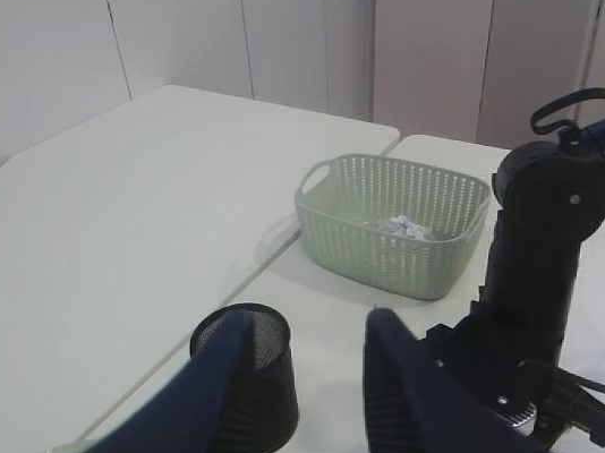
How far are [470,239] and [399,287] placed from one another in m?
0.10

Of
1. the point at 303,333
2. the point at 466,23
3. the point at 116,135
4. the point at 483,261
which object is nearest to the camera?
the point at 303,333

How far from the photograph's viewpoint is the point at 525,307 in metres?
0.40

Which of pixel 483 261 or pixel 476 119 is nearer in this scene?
pixel 483 261

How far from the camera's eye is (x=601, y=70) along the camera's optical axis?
5.557 ft

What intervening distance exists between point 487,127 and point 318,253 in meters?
1.55

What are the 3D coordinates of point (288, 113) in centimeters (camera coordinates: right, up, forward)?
(-2.8, 22.5, 110.4)

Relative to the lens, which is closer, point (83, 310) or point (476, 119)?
point (83, 310)

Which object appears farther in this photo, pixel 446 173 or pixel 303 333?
pixel 446 173

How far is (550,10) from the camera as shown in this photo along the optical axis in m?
1.71

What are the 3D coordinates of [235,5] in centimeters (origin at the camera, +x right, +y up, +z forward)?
(-17.4, 57.2, 142.4)

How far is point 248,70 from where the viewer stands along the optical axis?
154.2cm

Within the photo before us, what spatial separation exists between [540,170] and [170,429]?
1.113ft

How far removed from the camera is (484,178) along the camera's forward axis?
2.788 ft

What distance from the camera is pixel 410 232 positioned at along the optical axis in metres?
0.65

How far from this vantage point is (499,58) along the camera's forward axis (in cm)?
187.6

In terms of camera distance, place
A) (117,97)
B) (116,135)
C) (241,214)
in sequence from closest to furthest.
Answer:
1. (241,214)
2. (116,135)
3. (117,97)

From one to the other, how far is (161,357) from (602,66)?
5.368 ft

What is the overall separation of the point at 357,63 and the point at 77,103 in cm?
120.6

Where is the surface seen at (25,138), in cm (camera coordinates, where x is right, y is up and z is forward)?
(-52.1, 16.5, 104.7)

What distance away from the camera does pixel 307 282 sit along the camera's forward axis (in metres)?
0.68

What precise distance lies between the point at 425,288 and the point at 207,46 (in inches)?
39.21

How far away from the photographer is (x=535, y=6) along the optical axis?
5.661ft
